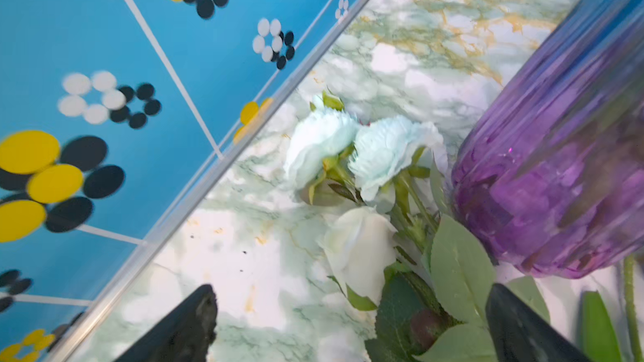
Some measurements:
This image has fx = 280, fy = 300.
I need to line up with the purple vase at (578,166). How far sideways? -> Maybe 0.101 m to the right.
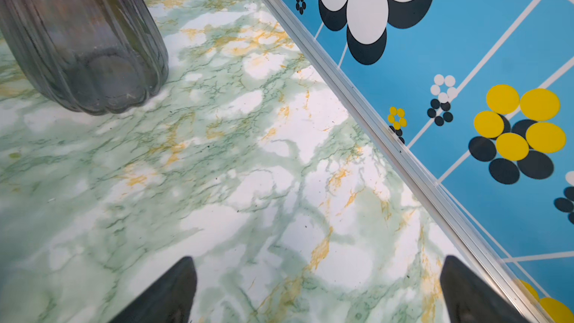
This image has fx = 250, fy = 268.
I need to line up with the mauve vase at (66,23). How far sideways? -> Maybe 0.176 m to the left.
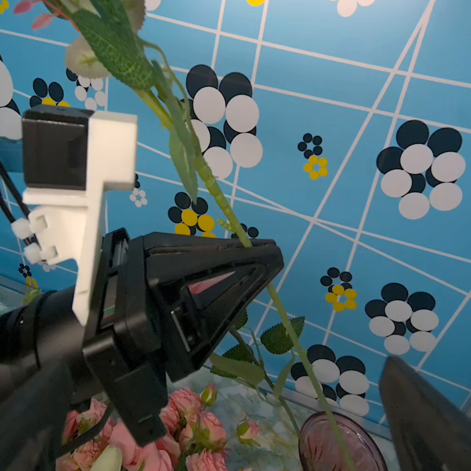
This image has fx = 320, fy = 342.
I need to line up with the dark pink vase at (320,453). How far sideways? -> Maybe 0.119 m to the right.
